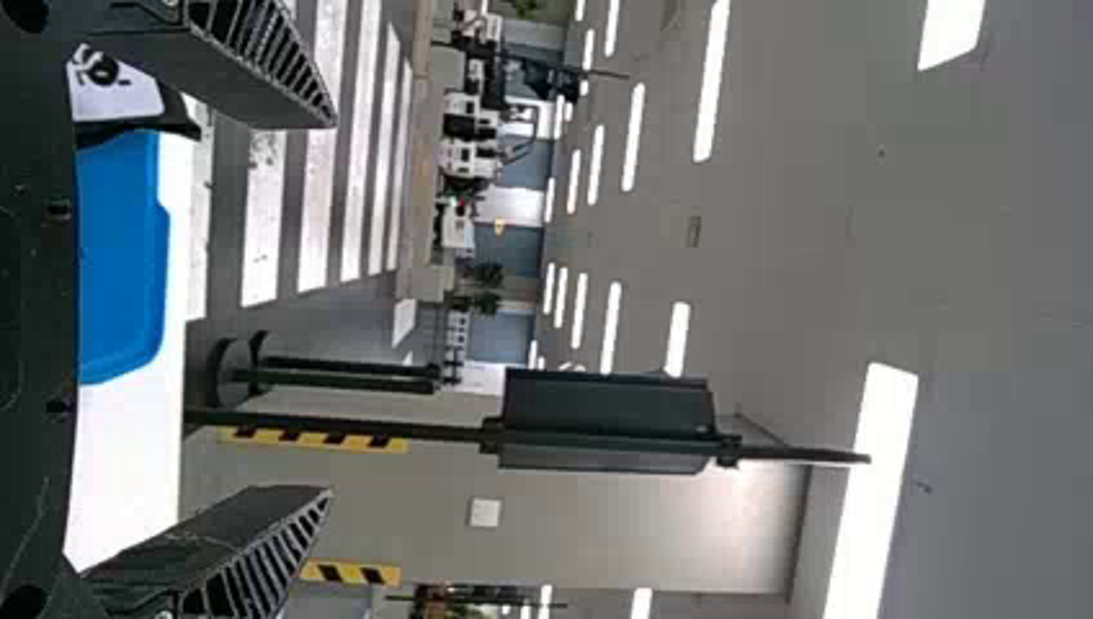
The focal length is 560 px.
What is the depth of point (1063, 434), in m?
1.535
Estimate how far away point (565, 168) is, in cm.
972.7
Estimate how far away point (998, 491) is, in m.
1.704
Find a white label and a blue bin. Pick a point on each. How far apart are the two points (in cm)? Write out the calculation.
White label: pixel (114, 94), depth: about 38.1 cm
Blue bin: pixel (122, 215), depth: about 40.3 cm
Gap in the image plane: about 8.1 cm
Depth gap = 40.3 - 38.1 = 2.2 cm
Straight-line distance = sqrt(gap in the image plane^2 + depth gap^2) = sqrt(8.1^2 + 2.2^2) = 8.4 cm
